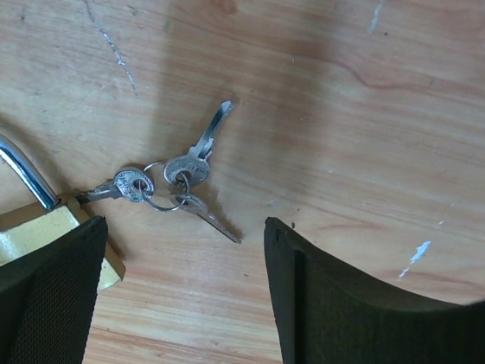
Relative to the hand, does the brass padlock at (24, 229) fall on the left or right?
Left
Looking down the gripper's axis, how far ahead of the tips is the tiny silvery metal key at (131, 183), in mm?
Approximately 22 millimeters
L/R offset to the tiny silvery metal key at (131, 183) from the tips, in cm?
2.4 centimeters to the left
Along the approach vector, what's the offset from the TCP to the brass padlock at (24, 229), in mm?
Approximately 7 millimeters
